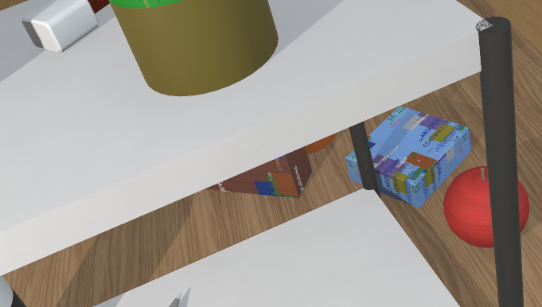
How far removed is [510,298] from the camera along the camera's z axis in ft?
1.116

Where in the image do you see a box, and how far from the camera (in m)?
(413,154), 0.561 m

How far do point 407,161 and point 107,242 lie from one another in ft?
0.927

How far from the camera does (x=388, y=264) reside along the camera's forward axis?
493 mm

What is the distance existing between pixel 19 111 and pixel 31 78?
28mm

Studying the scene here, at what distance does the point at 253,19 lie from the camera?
25.9 cm

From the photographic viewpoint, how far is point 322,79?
251mm

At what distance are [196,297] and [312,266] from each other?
93mm

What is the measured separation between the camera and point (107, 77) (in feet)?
0.971

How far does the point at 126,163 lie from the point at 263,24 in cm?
7.7

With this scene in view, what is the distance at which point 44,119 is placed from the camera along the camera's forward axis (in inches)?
11.10

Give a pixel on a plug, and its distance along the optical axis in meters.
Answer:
(64, 19), 0.322 meters

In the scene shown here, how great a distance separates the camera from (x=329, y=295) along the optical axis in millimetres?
486

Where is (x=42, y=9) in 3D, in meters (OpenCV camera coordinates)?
(-0.112, -0.070, 0.329)

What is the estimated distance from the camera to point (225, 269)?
532 millimetres

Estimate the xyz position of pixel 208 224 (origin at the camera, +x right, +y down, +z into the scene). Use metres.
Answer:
(-0.056, 0.064, 0.604)
